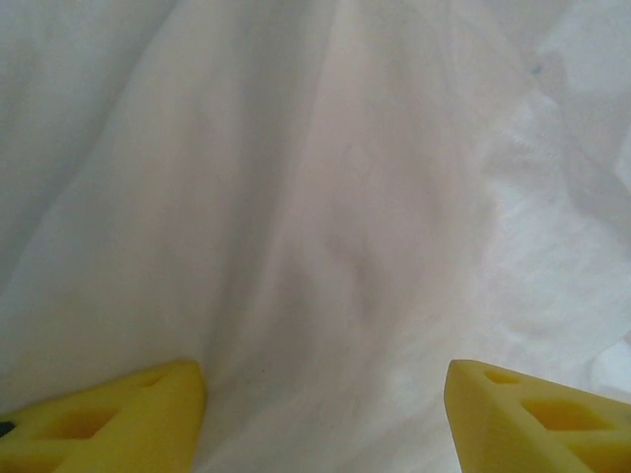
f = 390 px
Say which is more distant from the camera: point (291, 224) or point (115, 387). My answer is point (291, 224).
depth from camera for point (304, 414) Roughly 4.2 in.
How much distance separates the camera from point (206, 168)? 3.5 in or so.
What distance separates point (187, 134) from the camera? Roughly 3.4 in.
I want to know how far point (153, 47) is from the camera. Looks like 3.2 in.
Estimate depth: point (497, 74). Approximately 5.3 in.
